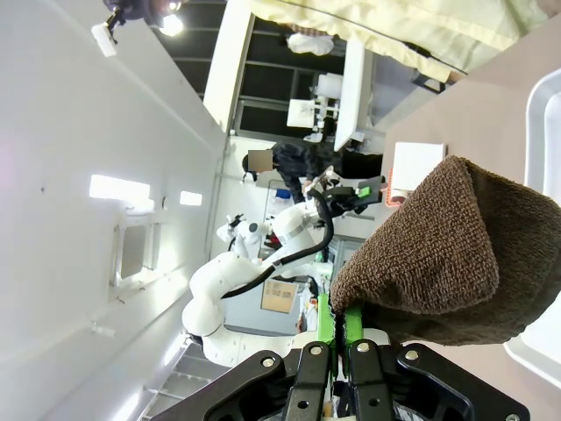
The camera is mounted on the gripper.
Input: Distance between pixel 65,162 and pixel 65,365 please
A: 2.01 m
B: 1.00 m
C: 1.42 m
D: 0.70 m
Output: C
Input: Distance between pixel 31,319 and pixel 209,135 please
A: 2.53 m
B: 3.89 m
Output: B
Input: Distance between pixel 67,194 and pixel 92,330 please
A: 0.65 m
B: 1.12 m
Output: B
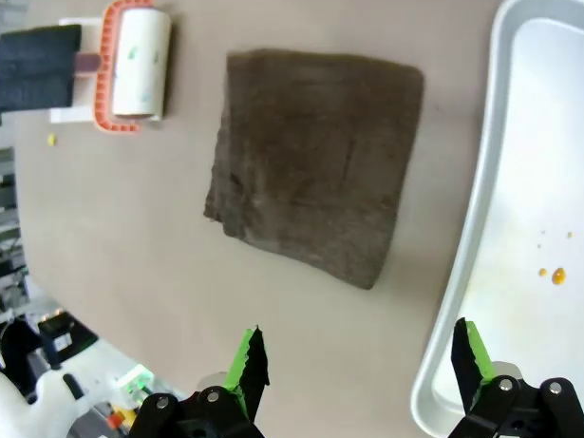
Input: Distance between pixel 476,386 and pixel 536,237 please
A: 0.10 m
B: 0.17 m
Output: B
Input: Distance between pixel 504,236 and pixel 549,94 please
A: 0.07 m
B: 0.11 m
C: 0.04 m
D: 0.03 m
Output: B
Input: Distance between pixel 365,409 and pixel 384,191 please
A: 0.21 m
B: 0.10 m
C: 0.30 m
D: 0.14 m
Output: A
